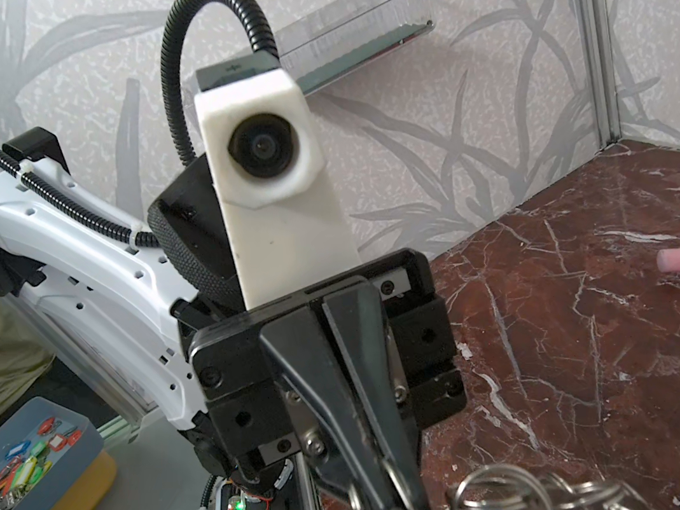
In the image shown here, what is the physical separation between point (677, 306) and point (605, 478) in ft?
0.713

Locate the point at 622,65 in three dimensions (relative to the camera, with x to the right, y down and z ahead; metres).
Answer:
(0.495, -0.309, 0.740)

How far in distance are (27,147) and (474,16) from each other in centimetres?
65.3

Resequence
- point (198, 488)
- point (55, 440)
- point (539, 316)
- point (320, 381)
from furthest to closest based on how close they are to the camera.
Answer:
1. point (55, 440)
2. point (198, 488)
3. point (539, 316)
4. point (320, 381)

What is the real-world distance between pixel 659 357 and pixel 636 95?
1.709 ft

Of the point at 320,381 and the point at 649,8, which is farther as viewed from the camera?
the point at 649,8

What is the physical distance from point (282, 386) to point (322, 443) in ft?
0.079

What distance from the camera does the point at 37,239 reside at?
12.71 inches

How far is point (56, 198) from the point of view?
1.115 feet

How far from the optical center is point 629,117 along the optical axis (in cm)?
77.3

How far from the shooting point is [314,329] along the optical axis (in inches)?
5.75

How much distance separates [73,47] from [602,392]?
768 millimetres

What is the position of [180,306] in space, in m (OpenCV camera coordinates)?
(-0.108, 0.034, 0.300)

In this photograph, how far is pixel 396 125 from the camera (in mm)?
750

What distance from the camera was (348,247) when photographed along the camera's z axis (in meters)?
0.176

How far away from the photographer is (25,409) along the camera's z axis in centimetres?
78.0

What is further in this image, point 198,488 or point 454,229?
point 454,229

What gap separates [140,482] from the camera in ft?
2.138

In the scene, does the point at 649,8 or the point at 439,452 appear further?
the point at 649,8

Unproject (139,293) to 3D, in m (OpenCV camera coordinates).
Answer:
(-0.138, 0.026, 0.308)

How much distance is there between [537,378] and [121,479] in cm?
63.7

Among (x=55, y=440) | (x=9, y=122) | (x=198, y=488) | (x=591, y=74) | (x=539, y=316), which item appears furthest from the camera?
(x=591, y=74)

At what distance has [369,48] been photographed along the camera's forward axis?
0.589m
